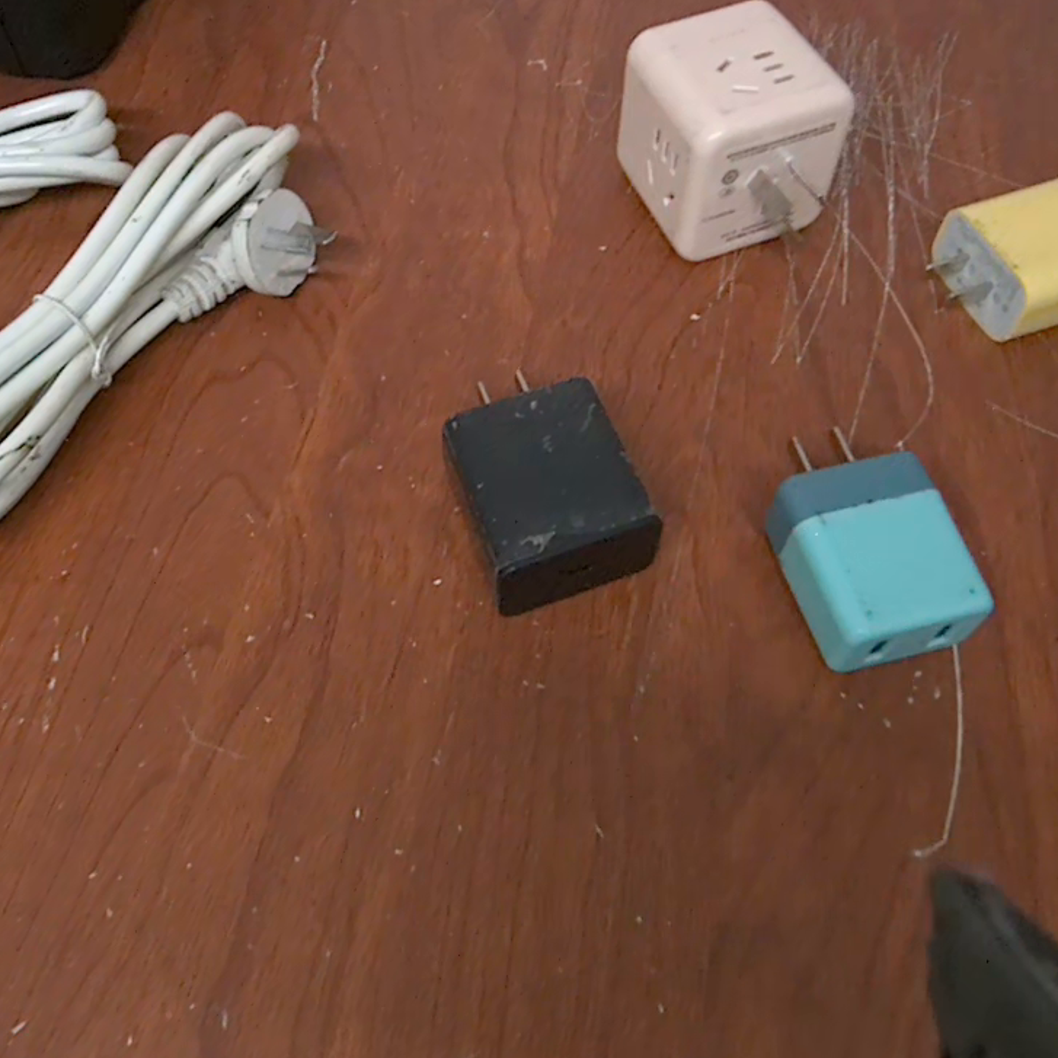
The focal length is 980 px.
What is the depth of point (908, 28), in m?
0.424
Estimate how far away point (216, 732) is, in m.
0.257
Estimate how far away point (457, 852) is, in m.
0.238
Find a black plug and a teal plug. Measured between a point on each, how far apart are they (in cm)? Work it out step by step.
Black plug: pixel (553, 496), depth ≈ 26.5 cm
Teal plug: pixel (881, 559), depth ≈ 25.6 cm
Offset across the image ≈ 8.6 cm
Depth offset = 26.5 − 25.6 = 0.9 cm
Straight-line distance = √(offset across the image² + depth offset²) = √(8.6² + 0.9²) = 8.6 cm
